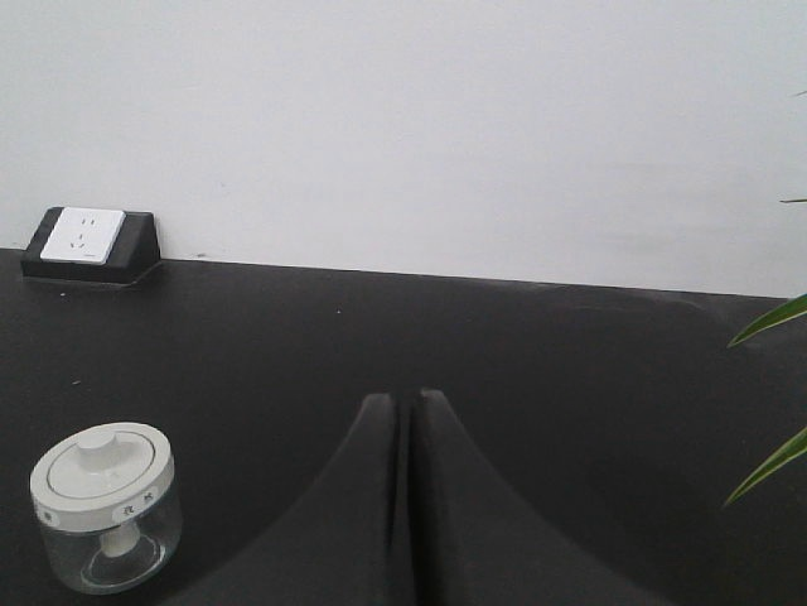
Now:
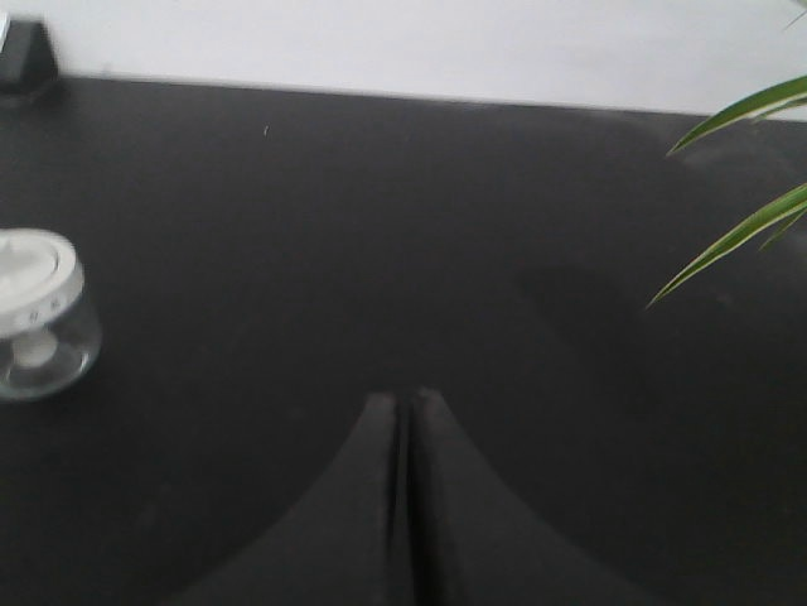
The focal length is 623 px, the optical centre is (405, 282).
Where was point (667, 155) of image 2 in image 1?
[730, 345]
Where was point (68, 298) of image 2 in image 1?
[160, 490]
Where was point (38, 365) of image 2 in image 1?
[121, 556]
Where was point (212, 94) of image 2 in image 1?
[292, 275]
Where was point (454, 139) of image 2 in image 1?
[515, 321]
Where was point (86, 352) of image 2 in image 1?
[166, 543]
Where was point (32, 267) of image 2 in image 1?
[132, 461]
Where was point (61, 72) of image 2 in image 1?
[162, 255]
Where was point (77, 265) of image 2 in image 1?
[171, 457]
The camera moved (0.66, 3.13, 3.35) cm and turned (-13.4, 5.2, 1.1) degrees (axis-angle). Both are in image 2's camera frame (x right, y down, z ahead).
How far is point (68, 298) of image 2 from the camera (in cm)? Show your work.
Match in image 1: (160, 490)
Lens distortion: small
With the camera's turn undone = (160, 490) rotated by (13.4, -5.2, -1.1) degrees = (109, 347)
Parallax in y = 347 − 298 = 49 px
Pixels from centre = 347 − 282 = 65 px
Depth = (focal length × move down − pixels from centre × move ahead) ÷ parallax = (623 × 3.13 − 65 × 3.35) ÷ 49 = (1949.99 − 217.75) ÷ 49 = 1732.24 ÷ 49 = 35.4 cm
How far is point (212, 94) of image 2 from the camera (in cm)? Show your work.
Match in image 1: (292, 275)
Lens distortion: small
With the camera's turn undone = (292, 275) rotated by (13.4, -5.2, -1.1) degrees = (226, 127)
Parallax in y = 127 − 94 = 33 px
Pixels from centre = 127 − 282 = -155 px
Depth = (focal length × move down − pixels from centre × move ahead) ÷ parallax = (623 × 3.13 − (-155) × 3.35) ÷ 33 = (1949.99 − (-519.25)) ÷ 33 = 2469.24 ÷ 33 = 74.8 cm
